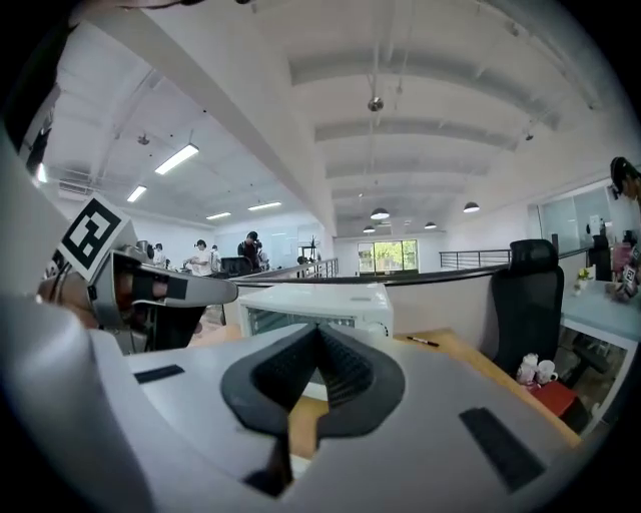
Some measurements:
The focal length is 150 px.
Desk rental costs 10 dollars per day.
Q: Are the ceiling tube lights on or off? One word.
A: On
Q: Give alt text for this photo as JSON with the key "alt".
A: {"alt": "Fisheye view past a gripper to a white box-shaped appliance on a wooden desk in a bright open office"}
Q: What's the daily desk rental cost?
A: 10 dollars
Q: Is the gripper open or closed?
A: The gripper's fingertips look closed or nearly closed.
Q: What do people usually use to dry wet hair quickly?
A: A hair dryer
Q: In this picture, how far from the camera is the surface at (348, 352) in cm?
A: The camera is 7.2 cm from the surface at (348, 352).
